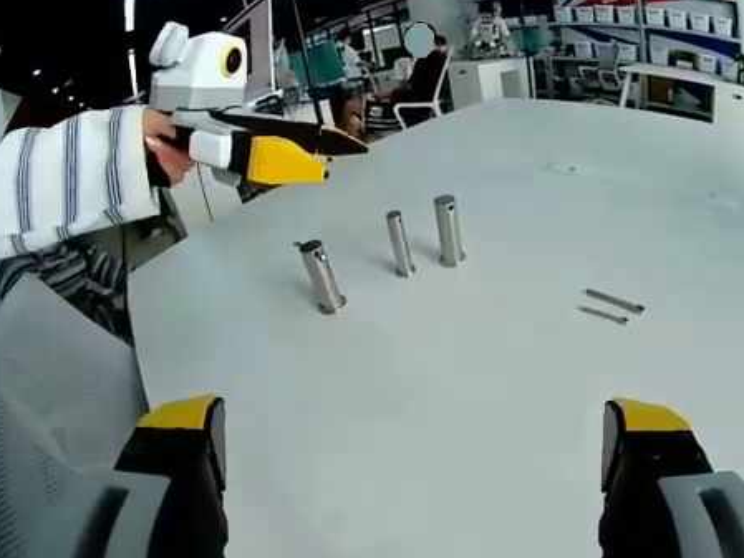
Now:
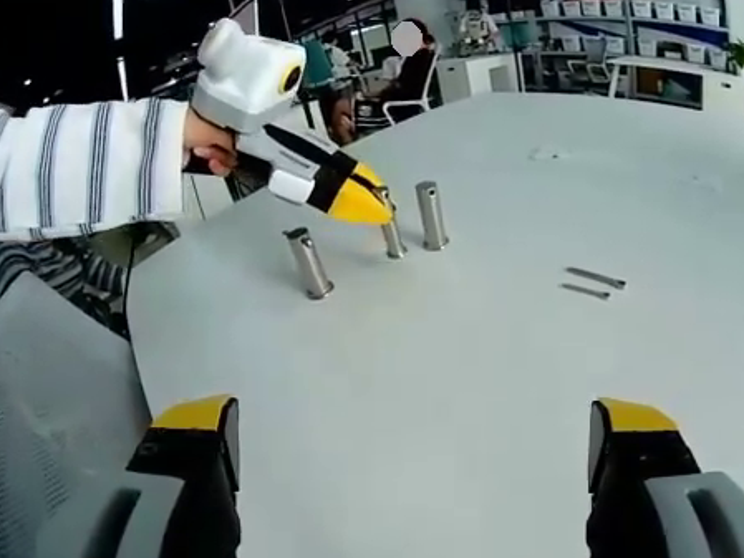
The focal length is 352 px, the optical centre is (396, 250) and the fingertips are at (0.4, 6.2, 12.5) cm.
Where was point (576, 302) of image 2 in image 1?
[593, 326]
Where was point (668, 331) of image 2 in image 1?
[683, 357]
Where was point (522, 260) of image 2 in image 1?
[540, 280]
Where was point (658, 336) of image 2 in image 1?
[673, 362]
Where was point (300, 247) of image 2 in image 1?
[313, 260]
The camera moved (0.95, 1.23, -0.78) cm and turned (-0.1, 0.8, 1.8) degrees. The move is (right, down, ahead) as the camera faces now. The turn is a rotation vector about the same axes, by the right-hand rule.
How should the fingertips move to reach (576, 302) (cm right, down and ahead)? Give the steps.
In image 1: (593, 326)
Lens distortion: too large to triangulate
Estimated depth ≈ 23.9 cm
Right of the camera ≈ 13.5 cm
Down from the camera ≈ 3.9 cm
From the fingertips = (right, down, depth) - fingertips = (13.5, 3.9, 23.9) - (0.4, 6.2, 12.5) = (13.1, -2.3, 11.4) cm
Would the fingertips close on that exact spot? no
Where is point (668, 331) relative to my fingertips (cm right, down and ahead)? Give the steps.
In image 1: (683, 357)
Lens distortion: too large to triangulate
Estimated depth ≈ 18.8 cm
Right of the camera ≈ 19.1 cm
Down from the camera ≈ 5.7 cm
From the fingertips = (right, down, depth) - fingertips = (19.1, 5.7, 18.8) - (0.4, 6.2, 12.5) = (18.7, -0.5, 6.3) cm
Would the fingertips close on that exact spot? no
